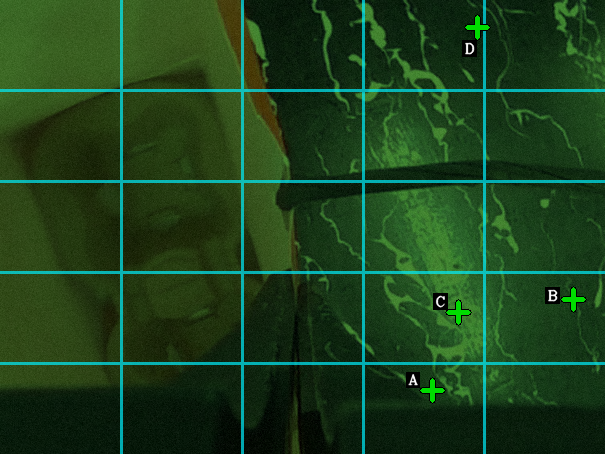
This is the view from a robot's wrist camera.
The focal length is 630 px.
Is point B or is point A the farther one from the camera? Point B.
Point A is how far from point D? 34.3 cm.
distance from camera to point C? 40.4 cm.
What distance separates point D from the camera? 37.8 cm.
